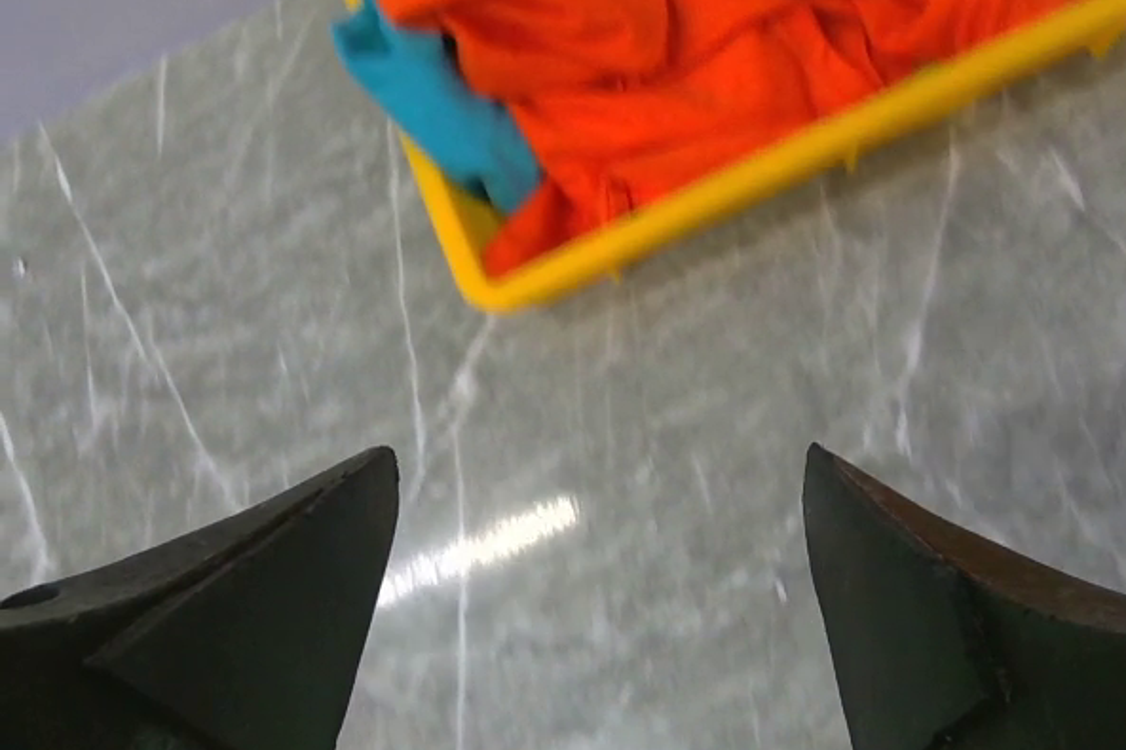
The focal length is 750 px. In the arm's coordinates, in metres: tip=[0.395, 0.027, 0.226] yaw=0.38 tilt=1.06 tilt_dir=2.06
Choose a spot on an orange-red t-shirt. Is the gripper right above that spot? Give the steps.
Orange-red t-shirt: at (722, 21)
Where the gripper would land: (704, 492)
Gap right in the image ~ 0.018 m
Gap up in the image ~ 0.217 m
Image right, in the arm's axes = (cos(yaw), sin(yaw)) = (cos(0.38), sin(0.38)) = (0.929, 0.371)
Image up, in the arm's axes = (-sin(yaw), cos(yaw)) = (-0.371, 0.929)
Move = gap right * image right + gap up * image up = 0.018 * (0.929, 0.371) + 0.217 * (-0.371, 0.929) = (-0.064, 0.208) m
New position = tip + move = (0.395, 0.027) + (-0.064, 0.208) = (0.331, 0.235) m
Distance to move = sqrt((-0.064)**2 + 0.208**2) = 0.218 m
Lined up (within 0.02 m)? 0.218 >= 0.02, so no
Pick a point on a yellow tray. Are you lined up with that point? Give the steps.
Yellow tray: at (798, 160)
Where the gripper would land: (704, 492)
Gap right in the image ~ 0.049 m
Gap up in the image ~ 0.137 m
Image right, in the arm's axes = (cos(yaw), sin(yaw)) = (cos(0.38), sin(0.38)) = (0.929, 0.371)
Image up, in the arm's axes = (-sin(yaw), cos(yaw)) = (-0.371, 0.929)
Move = gap right * image right + gap up * image up = 0.049 * (0.929, 0.371) + 0.137 * (-0.371, 0.929) = (-0.005, 0.145) m
New position = tip + move = (0.395, 0.027) + (-0.005, 0.145) = (0.390, 0.172) m
Distance to move = sqrt((-0.005)**2 + 0.145**2) = 0.145 m
Lined up (within 0.02 m)? 0.145 >= 0.02, so no
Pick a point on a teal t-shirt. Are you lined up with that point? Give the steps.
Teal t-shirt: at (447, 105)
Where the gripper would land: (704, 492)
Gap right in the image ~ -0.103 m
Gap up in the image ~ 0.170 m
Image right, in the arm's axes = (cos(yaw), sin(yaw)) = (cos(0.38), sin(0.38)) = (0.929, 0.371)
Image up, in the arm's axes = (-sin(yaw), cos(yaw)) = (-0.371, 0.929)
Move = gap right * image right + gap up * image up = -0.103 * (0.929, 0.371) + 0.170 * (-0.371, 0.929) = (-0.159, 0.120) m
New position = tip + move = (0.395, 0.027) + (-0.159, 0.120) = (0.236, 0.147) m
Distance to move = sqrt((-0.159)**2 + 0.120**2) = 0.199 m
Lined up (within 0.02 m)? 0.199 >= 0.02, so no
